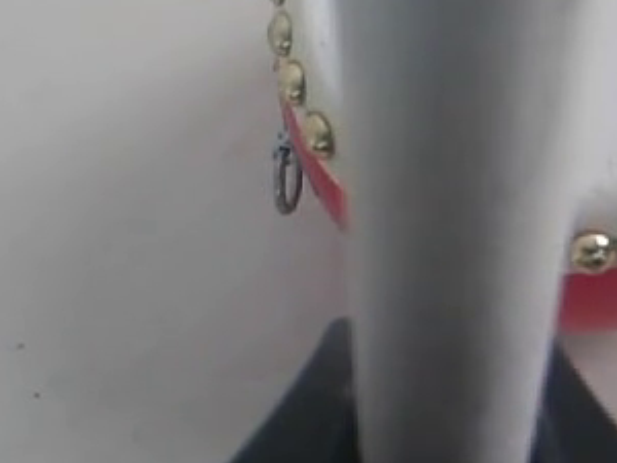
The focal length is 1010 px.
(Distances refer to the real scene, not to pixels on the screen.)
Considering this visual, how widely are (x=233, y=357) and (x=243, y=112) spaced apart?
0.255 ft

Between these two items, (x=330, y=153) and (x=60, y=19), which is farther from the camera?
(x=60, y=19)

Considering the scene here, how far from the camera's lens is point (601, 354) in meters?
0.285

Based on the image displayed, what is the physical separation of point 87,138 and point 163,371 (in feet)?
0.270

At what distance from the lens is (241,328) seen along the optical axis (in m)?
0.318

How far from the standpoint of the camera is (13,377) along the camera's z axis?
33.6cm

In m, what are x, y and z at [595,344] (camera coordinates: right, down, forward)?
(0.082, 0.033, 0.286)

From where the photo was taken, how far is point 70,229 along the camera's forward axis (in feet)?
1.119

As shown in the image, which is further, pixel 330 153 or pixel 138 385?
pixel 138 385

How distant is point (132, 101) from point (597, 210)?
196mm

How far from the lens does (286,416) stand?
3.73 inches

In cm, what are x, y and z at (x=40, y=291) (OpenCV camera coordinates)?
(-8.4, 1.8, 34.0)

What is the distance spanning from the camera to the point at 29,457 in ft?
1.080

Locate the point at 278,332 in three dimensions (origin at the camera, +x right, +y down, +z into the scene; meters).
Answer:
(-0.009, 0.030, 0.314)

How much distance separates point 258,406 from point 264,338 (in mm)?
20

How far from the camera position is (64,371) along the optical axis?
0.332 meters

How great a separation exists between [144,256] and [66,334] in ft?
0.109

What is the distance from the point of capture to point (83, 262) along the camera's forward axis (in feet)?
1.107

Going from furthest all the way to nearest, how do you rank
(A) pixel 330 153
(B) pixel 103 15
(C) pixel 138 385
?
1. (B) pixel 103 15
2. (C) pixel 138 385
3. (A) pixel 330 153

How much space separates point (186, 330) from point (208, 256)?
2.3cm

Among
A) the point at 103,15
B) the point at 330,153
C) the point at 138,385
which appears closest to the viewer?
the point at 330,153

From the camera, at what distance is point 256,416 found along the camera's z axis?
1.020 ft
